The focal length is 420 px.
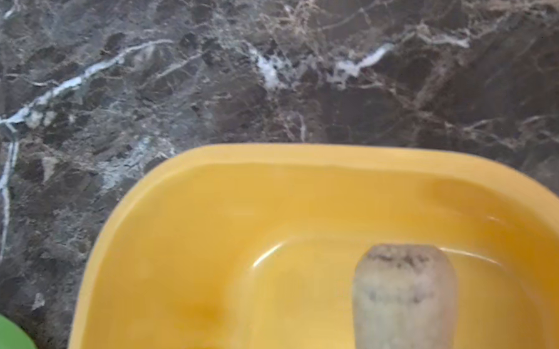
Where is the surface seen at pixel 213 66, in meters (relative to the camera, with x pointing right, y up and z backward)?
(-0.031, 0.051, -0.245)

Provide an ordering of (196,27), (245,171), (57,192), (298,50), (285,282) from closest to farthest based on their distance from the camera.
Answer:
(245,171)
(285,282)
(298,50)
(196,27)
(57,192)

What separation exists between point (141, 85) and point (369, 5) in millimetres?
137

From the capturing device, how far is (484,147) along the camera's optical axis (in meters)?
0.156

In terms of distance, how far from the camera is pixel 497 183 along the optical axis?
9.0 centimetres

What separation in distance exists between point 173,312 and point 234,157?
0.232 feet

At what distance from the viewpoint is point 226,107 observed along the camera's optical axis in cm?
23.3

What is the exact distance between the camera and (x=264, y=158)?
0.131 metres

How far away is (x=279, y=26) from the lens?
22.7cm

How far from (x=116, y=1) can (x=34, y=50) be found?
7.1cm

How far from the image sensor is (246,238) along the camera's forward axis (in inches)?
7.11

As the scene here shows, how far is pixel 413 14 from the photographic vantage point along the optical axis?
18.7cm

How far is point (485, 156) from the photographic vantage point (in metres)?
0.155

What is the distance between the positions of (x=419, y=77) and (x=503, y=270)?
0.086m

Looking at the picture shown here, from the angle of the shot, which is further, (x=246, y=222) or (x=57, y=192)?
(x=57, y=192)

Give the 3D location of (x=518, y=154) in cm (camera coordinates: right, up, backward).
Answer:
(9.1, 0.8, -14.8)

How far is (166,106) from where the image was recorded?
0.841 feet

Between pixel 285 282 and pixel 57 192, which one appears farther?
pixel 57 192

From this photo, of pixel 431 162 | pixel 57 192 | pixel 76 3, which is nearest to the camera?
pixel 431 162

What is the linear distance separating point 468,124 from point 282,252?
0.093 metres

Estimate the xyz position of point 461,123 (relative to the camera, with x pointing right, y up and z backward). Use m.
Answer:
(0.074, 0.020, -0.163)

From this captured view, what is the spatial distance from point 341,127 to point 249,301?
8.2cm

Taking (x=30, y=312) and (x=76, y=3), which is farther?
(x=76, y=3)
